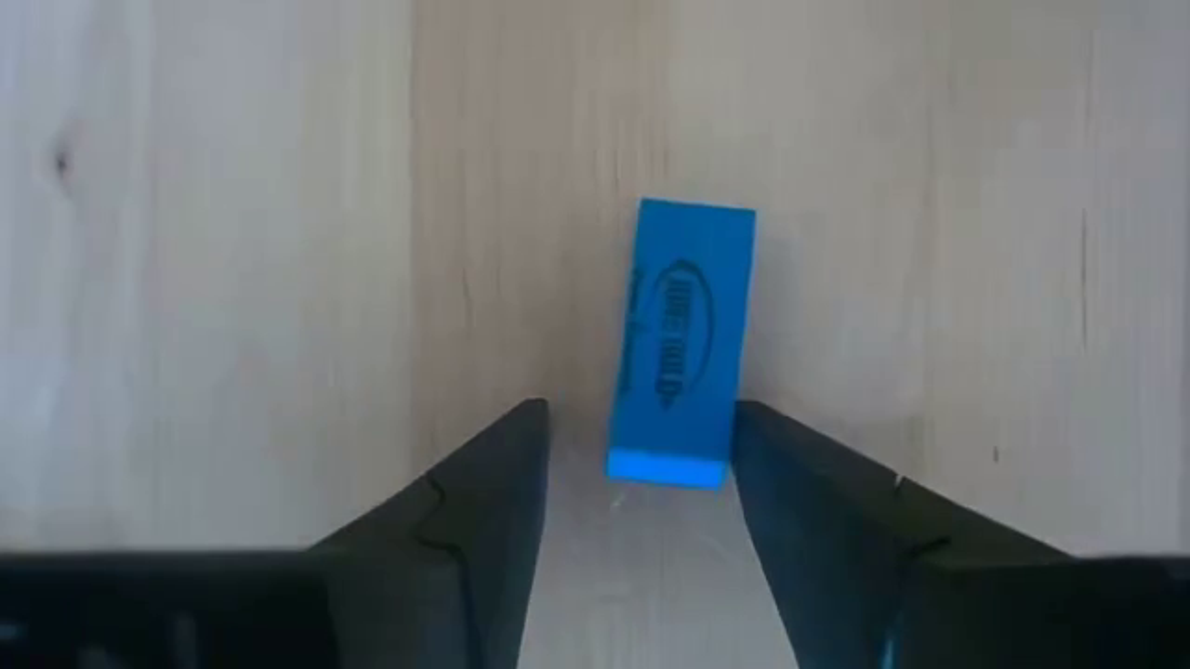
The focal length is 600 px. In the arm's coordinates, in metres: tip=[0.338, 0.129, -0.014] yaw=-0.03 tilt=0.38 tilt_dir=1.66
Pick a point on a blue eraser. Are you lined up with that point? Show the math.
Blue eraser: pixel (679, 344)
Where the gripper would land: (652, 435)
Error right in the picture ≈ 0.004 m
Error up in the picture ≈ 0.016 m
Picture right, in the arm's axes = (cos(yaw), sin(yaw)) = (cos(-0.03), sin(-0.03)) = (1.000, -0.030)
Picture up, in the arm's axes = (-sin(yaw), cos(yaw)) = (0.030, 1.000)
Move = error right * picture right + error up * picture up = 0.004 * (1.000, -0.030) + 0.016 * (0.030, 1.000) = (0.004, 0.016) m
Goal = tip + move = (0.338, 0.129) + (0.004, 0.016) = (0.342, 0.145) m
Length of the move = sqrt(0.004^2 + 0.016^2) = 0.016 m
Lined up (within 0.02 m)? 0.016 < 0.02, so yes
